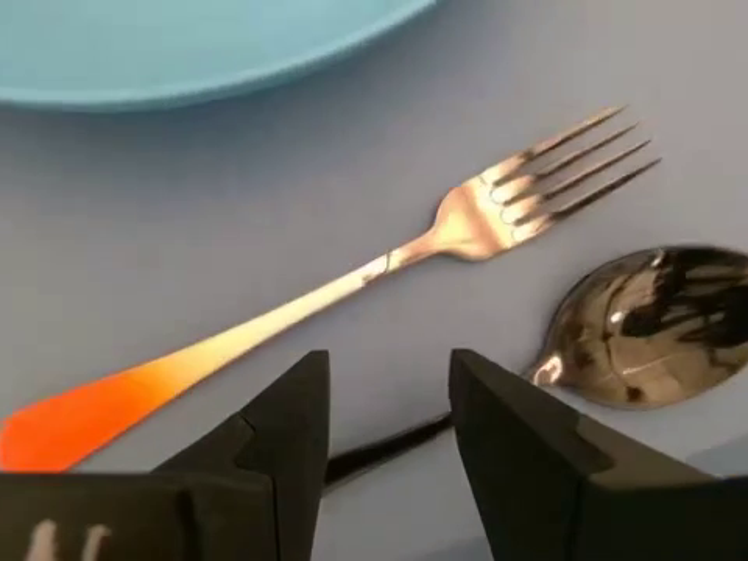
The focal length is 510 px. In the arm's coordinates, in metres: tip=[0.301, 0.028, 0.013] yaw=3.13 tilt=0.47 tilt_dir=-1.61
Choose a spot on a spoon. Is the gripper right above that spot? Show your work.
Spoon: at (656, 312)
Spot straight below the gripper: (378, 364)
Offset right in the image: about 0.069 m
Offset up in the image: about 0.014 m
Image right, in the arm's axes = (cos(yaw), sin(yaw)) = (cos(3.13), sin(3.13)) = (-1.000, 0.012)
Image up, in the arm's axes = (-sin(yaw), cos(yaw)) = (-0.012, -1.000)
Move = offset right * image right + offset up * image up = 0.069 * (-1.000, 0.012) + 0.014 * (-0.012, -1.000) = (-0.069, -0.013) m
Target = tip + move = (0.301, 0.028) + (-0.069, -0.013) = (0.232, 0.015) m
Distance to move = sqrt((-0.069)^2 + (-0.013)^2) = 0.070 m
Lined up (within 0.02 m)? 0.070 >= 0.02, so no
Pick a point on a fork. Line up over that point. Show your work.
Fork: at (334, 292)
Spot straight below the gripper: (378, 364)
Offset right in the image: about -0.011 m
Offset up in the image: about 0.019 m
Image right, in the arm's axes = (cos(yaw), sin(yaw)) = (cos(3.13), sin(3.13)) = (-1.000, 0.012)
Image up, in the arm's axes = (-sin(yaw), cos(yaw)) = (-0.012, -1.000)
Move = offset right * image right + offset up * image up = -0.011 * (-1.000, 0.012) + 0.019 * (-0.012, -1.000) = (0.011, -0.019) m
Target = tip + move = (0.301, 0.028) + (0.011, -0.019) = (0.312, 0.009) m
Distance to move = sqrt(0.011^2 + (-0.019)^2) = 0.022 m
Lined up to begin with (within 0.02 m)? 0.022 >= 0.02, so no
